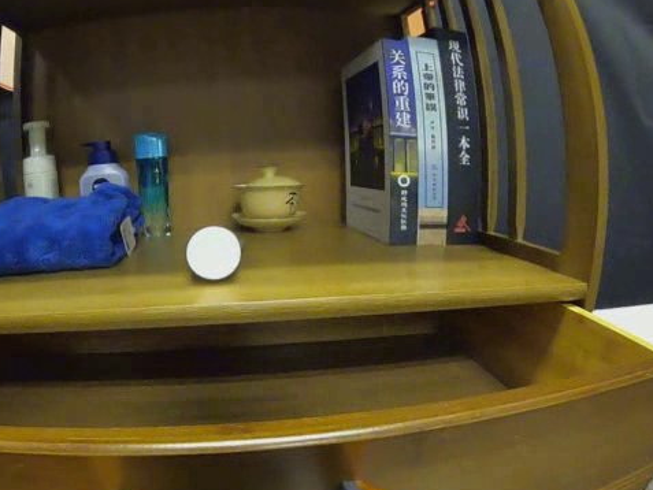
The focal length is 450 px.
Depth to the drawer at <233, 453>, please. Give it in cm. 11.8
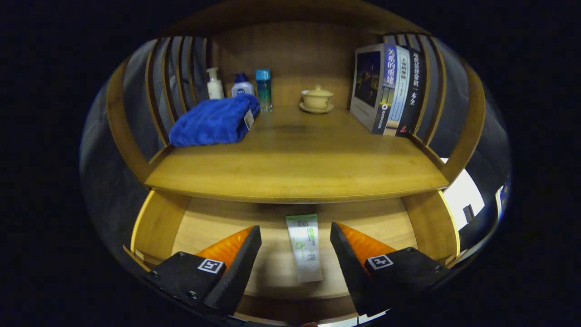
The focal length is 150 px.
Depth to the pulled-out drawer at <218, 227>, please. Give it in cm. 23.3
